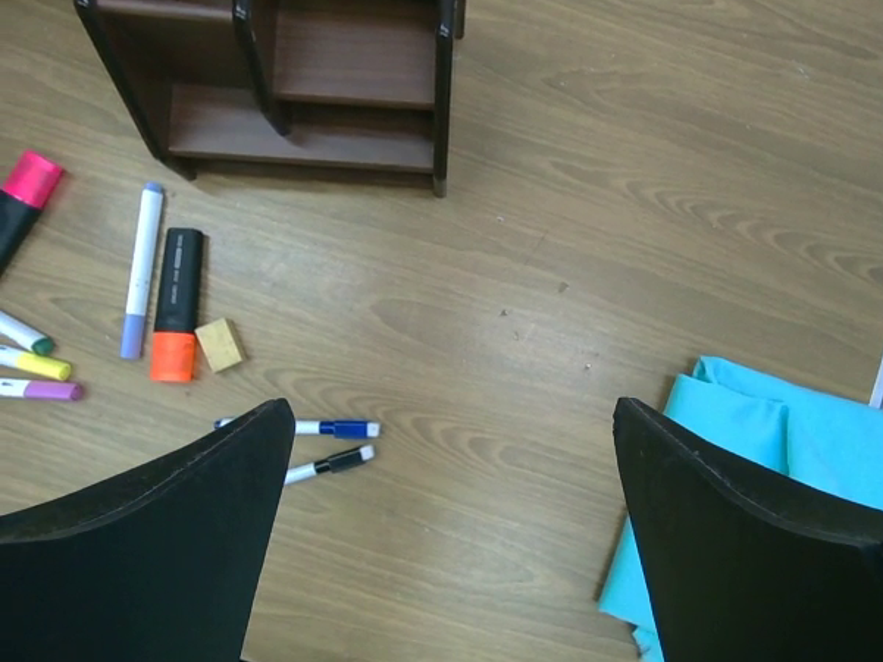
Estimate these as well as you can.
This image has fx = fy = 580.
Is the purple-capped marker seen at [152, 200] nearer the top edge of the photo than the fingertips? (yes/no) Yes.
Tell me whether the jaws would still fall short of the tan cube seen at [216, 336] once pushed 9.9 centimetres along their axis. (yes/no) yes
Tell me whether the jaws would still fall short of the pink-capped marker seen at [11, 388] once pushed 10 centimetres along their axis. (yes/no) yes
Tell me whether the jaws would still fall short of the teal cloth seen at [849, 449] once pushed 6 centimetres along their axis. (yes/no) yes
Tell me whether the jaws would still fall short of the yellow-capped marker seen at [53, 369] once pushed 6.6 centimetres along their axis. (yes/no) yes
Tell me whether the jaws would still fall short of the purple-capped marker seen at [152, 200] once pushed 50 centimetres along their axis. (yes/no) no
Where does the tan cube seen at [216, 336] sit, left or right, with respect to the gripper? Pretty sure it's left.
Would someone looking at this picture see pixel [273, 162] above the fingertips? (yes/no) Yes.
